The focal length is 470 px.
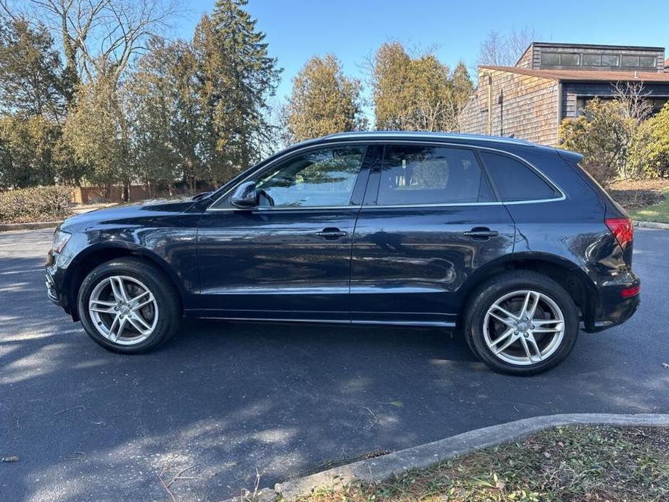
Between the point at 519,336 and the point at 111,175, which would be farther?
the point at 111,175

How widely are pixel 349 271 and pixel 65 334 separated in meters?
2.93

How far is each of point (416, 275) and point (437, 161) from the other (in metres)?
0.92

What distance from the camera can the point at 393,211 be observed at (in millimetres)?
3566

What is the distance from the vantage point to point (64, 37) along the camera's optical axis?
25414 mm

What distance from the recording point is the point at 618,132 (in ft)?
52.4

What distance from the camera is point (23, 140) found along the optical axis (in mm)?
20285

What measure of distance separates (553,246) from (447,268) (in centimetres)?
78

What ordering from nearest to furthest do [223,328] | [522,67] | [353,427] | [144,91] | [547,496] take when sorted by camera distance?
[547,496] → [353,427] → [223,328] → [144,91] → [522,67]

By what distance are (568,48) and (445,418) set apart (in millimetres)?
28796

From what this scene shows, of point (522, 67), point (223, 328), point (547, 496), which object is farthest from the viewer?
point (522, 67)

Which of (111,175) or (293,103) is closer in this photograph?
(111,175)

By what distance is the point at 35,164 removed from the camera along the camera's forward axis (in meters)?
20.8

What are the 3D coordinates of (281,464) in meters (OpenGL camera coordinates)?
(-0.29, -1.16, -2.53)

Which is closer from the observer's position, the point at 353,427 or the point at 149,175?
the point at 353,427

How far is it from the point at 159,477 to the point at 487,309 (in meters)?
2.46

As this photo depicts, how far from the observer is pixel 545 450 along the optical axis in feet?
8.08

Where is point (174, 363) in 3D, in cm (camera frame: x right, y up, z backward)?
(-131, -92, -381)

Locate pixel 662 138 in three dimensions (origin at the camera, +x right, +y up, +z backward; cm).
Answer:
(1176, 404, -1676)

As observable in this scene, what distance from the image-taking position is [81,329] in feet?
15.2

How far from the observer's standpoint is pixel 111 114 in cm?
1974

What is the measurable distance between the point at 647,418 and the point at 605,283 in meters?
1.00

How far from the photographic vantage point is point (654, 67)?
88.1ft
